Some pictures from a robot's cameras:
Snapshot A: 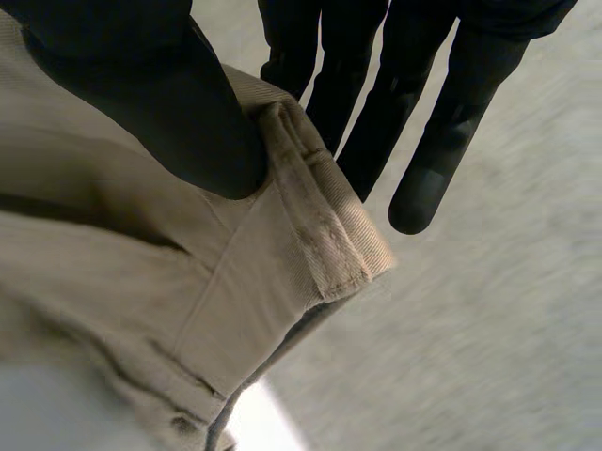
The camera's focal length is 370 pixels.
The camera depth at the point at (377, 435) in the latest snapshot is 66.9 cm.
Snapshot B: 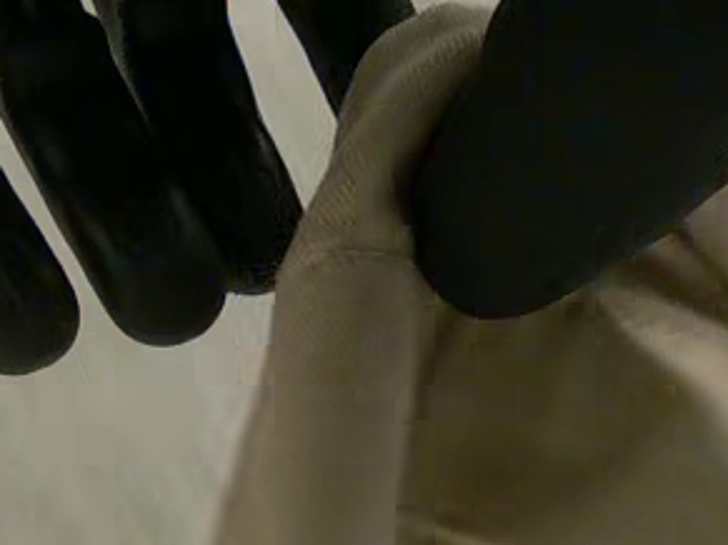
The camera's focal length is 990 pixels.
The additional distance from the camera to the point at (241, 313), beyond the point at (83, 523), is 12.1 cm.
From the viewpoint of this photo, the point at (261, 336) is 81.2 cm away.
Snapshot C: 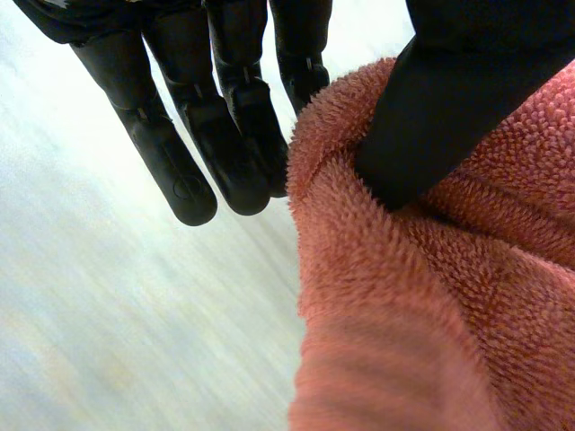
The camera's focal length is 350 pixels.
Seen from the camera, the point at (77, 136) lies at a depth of 57.0 cm.
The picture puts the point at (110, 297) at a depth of 47.0 cm.
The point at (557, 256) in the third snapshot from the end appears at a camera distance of 64.0 cm.
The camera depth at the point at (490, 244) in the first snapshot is 65.8 cm.
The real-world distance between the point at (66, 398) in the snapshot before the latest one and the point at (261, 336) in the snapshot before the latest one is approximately 17.5 cm.
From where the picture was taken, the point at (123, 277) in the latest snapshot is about 48.4 cm away.
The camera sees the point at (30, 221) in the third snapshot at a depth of 49.9 cm.
